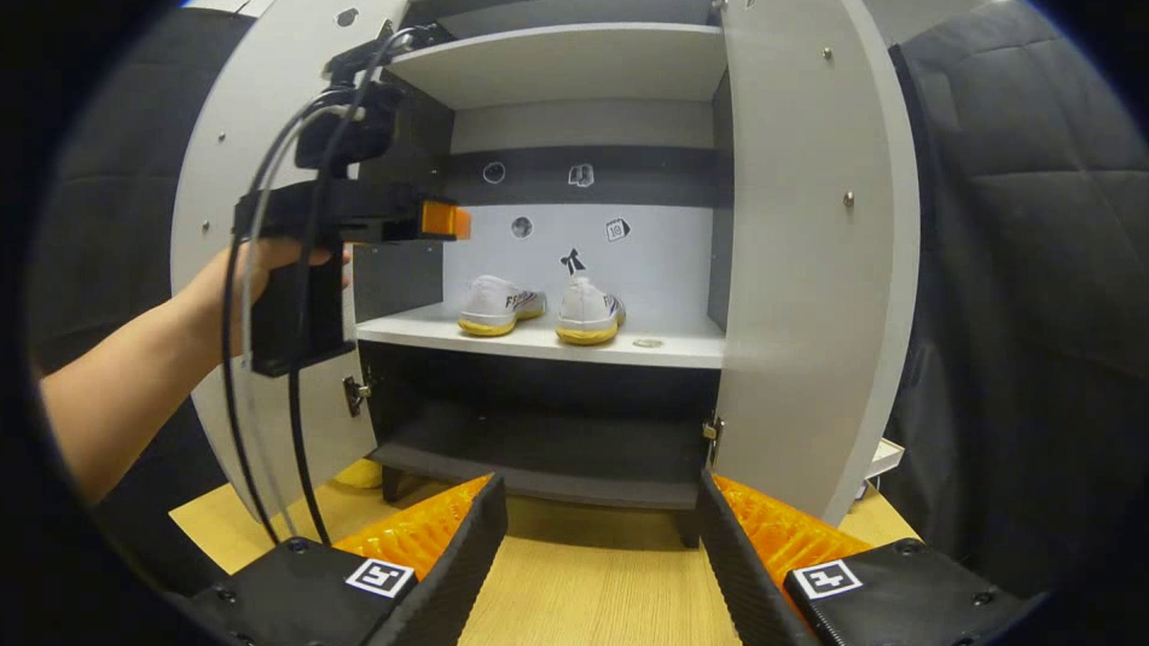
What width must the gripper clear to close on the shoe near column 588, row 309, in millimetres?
69mm or so.

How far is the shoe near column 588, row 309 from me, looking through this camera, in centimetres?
That's 41cm.

